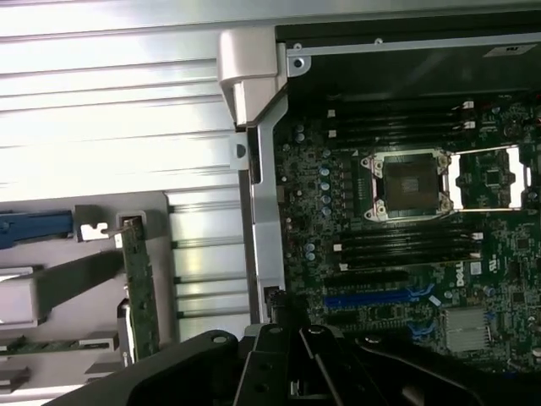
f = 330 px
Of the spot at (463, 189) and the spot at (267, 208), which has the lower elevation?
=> The spot at (463, 189)
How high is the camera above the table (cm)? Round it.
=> 37cm
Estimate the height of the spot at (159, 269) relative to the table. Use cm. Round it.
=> 0cm
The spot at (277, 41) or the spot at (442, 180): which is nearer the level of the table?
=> The spot at (442, 180)
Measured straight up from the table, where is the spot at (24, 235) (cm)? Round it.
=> 10cm
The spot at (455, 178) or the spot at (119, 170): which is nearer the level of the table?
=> The spot at (119, 170)
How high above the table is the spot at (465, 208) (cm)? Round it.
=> 2cm
